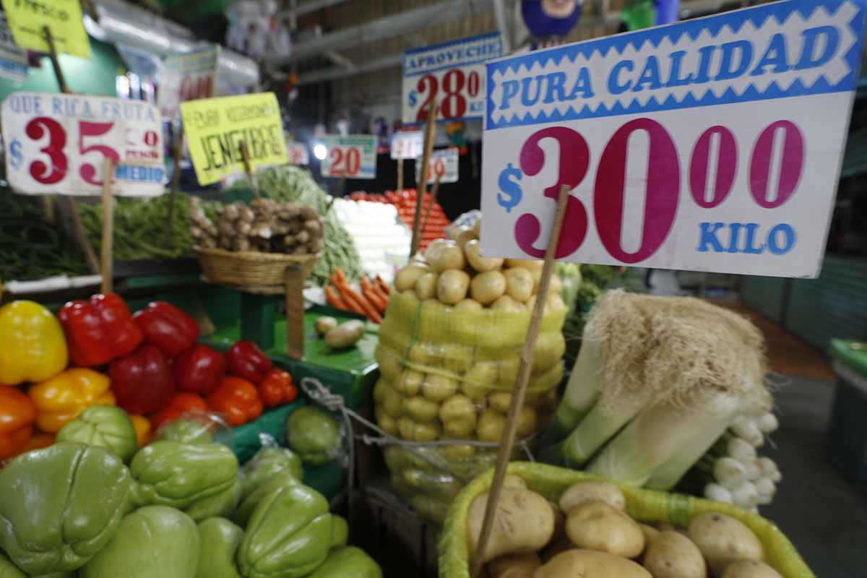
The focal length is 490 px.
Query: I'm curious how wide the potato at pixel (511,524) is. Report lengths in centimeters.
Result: 7.2 cm
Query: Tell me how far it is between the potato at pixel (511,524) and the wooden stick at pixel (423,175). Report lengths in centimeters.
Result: 55.8 cm
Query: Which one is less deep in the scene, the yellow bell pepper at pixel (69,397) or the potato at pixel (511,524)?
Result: The potato
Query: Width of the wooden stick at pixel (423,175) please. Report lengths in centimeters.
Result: 1.3 cm
